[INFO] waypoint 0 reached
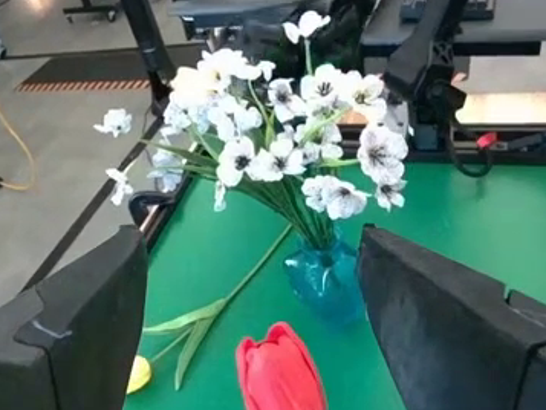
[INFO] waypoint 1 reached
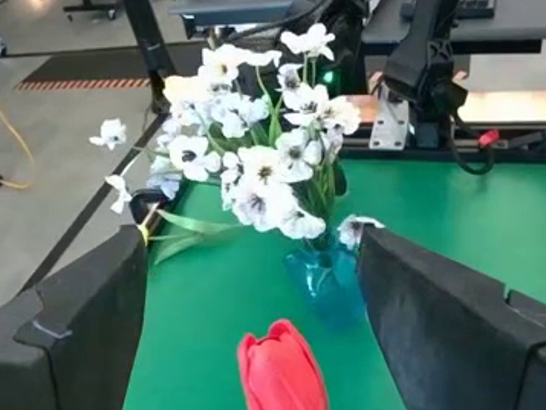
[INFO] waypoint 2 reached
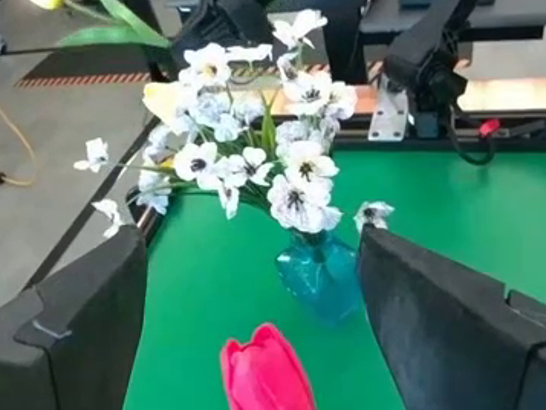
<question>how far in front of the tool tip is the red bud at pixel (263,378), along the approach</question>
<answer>1.7 in.</answer>
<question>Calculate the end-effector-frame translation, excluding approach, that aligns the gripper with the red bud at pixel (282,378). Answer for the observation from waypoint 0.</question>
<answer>0.7 in to the right, 3.4 in down.</answer>
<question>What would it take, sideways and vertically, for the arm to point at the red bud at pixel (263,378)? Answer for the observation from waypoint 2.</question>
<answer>0.3 in to the right, 3.1 in down.</answer>
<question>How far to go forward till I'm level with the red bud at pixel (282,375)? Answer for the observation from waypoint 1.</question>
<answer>2.2 in.</answer>
